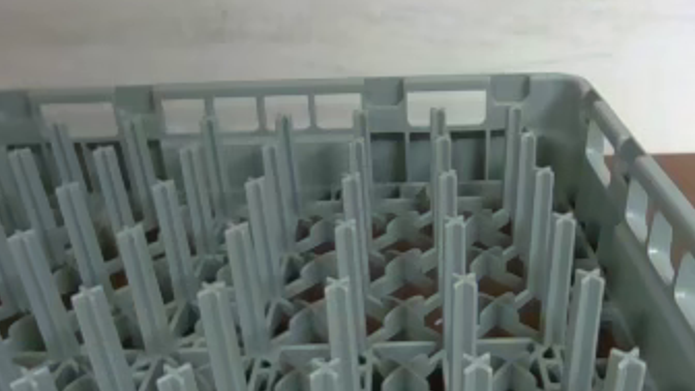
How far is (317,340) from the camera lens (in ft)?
1.222

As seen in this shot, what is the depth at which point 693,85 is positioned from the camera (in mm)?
577

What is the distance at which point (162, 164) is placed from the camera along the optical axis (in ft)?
1.807

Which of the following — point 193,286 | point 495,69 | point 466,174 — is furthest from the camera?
point 495,69

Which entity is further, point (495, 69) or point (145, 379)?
point (495, 69)

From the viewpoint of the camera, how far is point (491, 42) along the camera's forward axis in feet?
1.897

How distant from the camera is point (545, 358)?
33.3cm

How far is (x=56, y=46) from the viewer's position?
616 mm

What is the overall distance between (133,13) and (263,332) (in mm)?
349

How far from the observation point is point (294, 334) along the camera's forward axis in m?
0.371

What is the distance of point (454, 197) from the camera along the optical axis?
18.76 inches

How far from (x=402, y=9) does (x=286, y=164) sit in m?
0.167

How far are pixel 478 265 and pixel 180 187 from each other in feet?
0.847

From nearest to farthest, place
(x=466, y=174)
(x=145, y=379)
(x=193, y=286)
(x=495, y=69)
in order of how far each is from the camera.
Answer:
(x=145, y=379), (x=193, y=286), (x=466, y=174), (x=495, y=69)

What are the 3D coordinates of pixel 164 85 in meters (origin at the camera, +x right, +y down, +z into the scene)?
(-0.138, -0.083, 0.538)

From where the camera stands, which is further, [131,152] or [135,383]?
[131,152]

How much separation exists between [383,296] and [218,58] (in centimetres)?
30.5

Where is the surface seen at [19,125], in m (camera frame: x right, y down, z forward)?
(-0.253, -0.053, 0.554)

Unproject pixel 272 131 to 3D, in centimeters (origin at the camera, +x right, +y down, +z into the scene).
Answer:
(-5.7, -4.9, 53.6)

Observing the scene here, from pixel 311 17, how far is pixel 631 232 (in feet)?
1.103

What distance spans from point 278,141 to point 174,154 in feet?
0.275

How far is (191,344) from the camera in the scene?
370mm

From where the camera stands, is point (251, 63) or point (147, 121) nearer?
point (147, 121)
